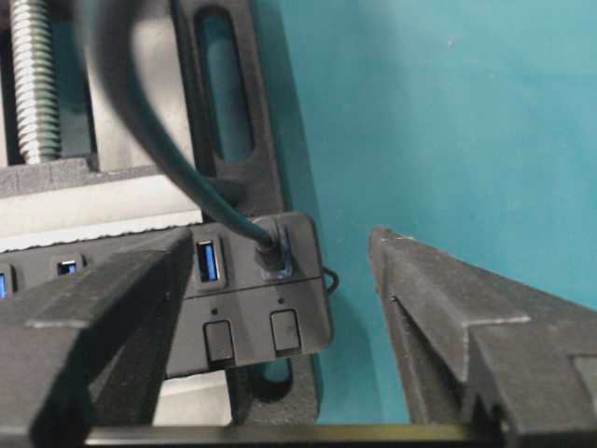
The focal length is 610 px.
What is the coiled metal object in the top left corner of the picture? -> It is a metal spring.
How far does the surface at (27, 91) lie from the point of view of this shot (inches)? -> The surface at (27, 91) sits about 8.0 in away.
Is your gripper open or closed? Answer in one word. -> Open
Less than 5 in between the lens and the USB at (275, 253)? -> No.
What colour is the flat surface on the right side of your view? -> Teal
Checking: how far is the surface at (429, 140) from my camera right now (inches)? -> Close to 10.1 in.
